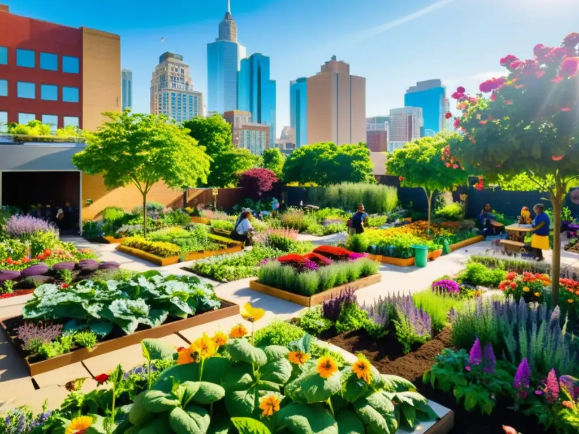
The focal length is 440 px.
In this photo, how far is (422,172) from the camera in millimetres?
14766

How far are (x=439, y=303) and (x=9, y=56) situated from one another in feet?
144

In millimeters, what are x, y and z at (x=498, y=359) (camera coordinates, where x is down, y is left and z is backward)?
(1588, -2333, -4938)

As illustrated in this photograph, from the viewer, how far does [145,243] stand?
42.6ft

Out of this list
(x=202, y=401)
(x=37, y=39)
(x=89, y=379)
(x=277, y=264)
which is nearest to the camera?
(x=202, y=401)

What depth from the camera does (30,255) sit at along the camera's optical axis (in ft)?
36.2

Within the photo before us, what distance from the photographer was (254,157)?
2026 inches

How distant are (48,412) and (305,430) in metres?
2.18

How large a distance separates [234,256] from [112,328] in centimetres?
563

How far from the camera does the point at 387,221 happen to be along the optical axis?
64.3 feet

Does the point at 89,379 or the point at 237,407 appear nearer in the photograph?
the point at 237,407

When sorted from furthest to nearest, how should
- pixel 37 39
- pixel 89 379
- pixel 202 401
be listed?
pixel 37 39 → pixel 89 379 → pixel 202 401

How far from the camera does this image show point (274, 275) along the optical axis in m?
8.73

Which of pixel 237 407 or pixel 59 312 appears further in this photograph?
pixel 59 312

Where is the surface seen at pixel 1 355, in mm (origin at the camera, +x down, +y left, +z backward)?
(1727, 3599, -5523)

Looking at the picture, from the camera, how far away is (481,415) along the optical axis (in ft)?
13.2

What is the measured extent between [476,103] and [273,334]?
153 inches

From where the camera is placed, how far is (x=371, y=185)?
2206 centimetres

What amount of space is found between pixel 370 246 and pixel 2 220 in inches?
452

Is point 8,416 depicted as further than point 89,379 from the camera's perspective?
No

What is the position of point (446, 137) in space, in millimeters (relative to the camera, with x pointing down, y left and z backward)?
(-2831, -5612, -15758)

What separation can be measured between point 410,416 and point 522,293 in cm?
405

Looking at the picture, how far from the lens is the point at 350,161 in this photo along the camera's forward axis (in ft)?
88.2
